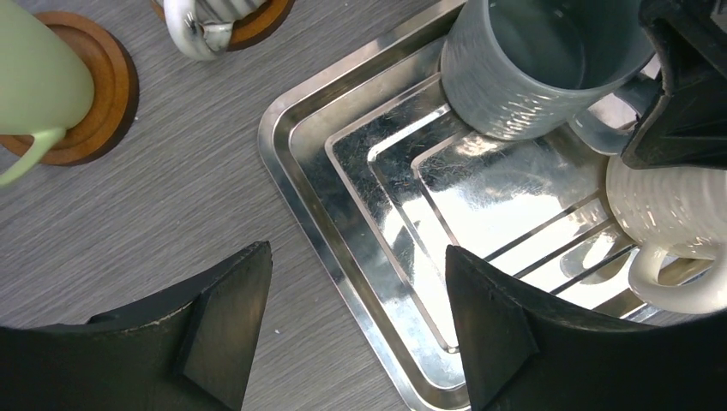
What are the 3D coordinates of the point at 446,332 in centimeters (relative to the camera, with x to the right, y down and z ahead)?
(5.8, 8.8, 25.9)

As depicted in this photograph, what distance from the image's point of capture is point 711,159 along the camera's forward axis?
0.558 feet

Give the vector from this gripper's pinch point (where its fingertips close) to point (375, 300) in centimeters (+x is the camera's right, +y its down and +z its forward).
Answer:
(1.1, 4.8, 11.2)

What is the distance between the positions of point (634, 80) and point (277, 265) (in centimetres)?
24.0

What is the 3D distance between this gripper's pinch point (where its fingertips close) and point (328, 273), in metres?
0.12

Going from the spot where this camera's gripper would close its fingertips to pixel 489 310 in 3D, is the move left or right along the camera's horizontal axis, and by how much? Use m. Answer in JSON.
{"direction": "right", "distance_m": 0.036}

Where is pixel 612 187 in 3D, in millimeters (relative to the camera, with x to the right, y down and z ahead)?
(170, -14, 250)

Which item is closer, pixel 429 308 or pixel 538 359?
pixel 538 359

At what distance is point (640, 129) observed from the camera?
0.18 m

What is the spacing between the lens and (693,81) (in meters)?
0.14

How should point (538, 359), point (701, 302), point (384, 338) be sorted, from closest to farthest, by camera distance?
point (538, 359)
point (701, 302)
point (384, 338)

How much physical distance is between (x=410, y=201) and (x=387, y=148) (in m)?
0.04

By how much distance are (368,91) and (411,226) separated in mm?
101

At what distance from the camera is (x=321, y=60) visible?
267mm

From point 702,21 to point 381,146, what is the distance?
177 millimetres

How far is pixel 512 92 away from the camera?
19.9 centimetres

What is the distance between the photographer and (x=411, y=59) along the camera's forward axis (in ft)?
0.87

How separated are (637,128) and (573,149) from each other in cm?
8.0

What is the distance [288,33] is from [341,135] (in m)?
0.08

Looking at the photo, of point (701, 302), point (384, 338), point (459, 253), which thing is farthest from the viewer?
point (384, 338)

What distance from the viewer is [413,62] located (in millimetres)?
264

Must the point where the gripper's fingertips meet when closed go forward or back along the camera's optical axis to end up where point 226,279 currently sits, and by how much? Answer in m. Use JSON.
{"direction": "back", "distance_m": 0.047}

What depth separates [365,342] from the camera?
26.1 centimetres

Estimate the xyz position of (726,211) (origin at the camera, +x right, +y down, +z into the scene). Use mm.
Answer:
(174, 2, 176)

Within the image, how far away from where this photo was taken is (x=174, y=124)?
26.9 centimetres

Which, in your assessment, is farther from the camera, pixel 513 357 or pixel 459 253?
pixel 459 253

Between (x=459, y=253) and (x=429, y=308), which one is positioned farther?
(x=429, y=308)
